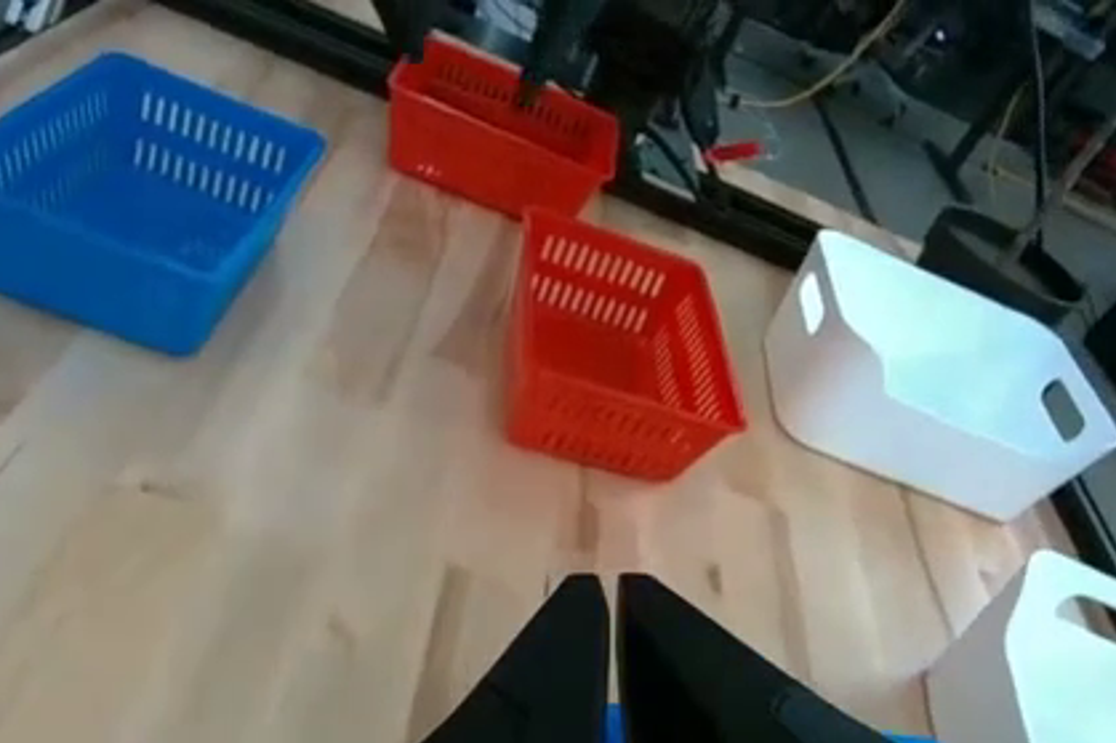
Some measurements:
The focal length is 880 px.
### 2 inches wide hole, the red basket at 624,403 pass or not
True or false?
false

### Tell me how far into the scene the blue basket at 121,187 sits, measured from the camera.
18 inches

### Now find how far the blue basket at 121,187 is from the red basket at 624,403.
11 inches

